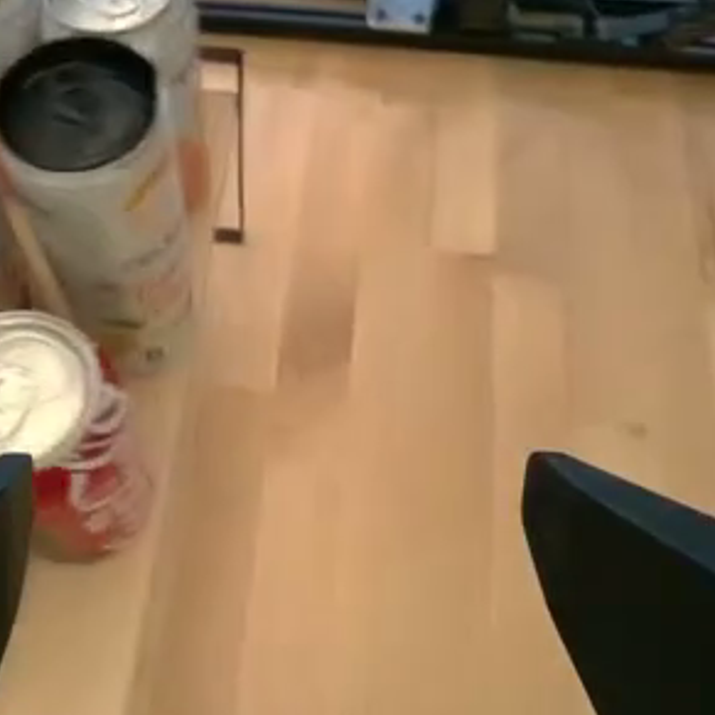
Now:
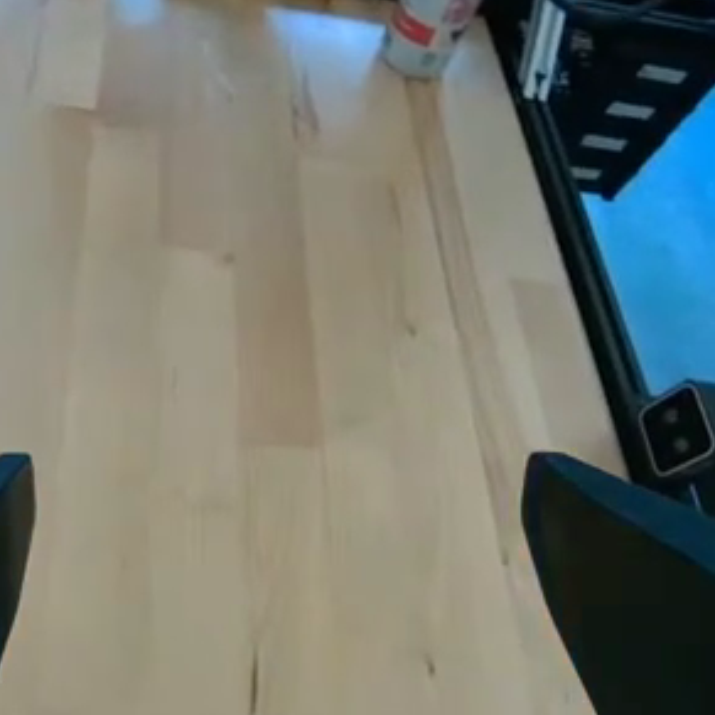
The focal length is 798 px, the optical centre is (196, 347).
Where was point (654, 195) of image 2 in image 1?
out of view
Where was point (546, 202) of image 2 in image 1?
out of view
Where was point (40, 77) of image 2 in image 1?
[437, 220]
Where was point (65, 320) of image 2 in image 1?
[484, 500]
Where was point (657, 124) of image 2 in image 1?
out of view
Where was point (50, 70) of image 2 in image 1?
[445, 210]
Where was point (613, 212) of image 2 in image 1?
out of view
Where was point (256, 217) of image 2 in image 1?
[666, 382]
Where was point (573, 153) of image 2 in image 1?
out of view
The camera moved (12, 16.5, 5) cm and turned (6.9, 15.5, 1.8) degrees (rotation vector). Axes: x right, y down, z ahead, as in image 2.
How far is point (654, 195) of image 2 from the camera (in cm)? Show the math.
Match in image 1: out of view, so can't triangulate
Estimated depth ≈ 192.4 cm
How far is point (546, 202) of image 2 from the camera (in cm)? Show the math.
Match in image 1: out of view, so can't triangulate
Estimated depth ≈ 58.9 cm
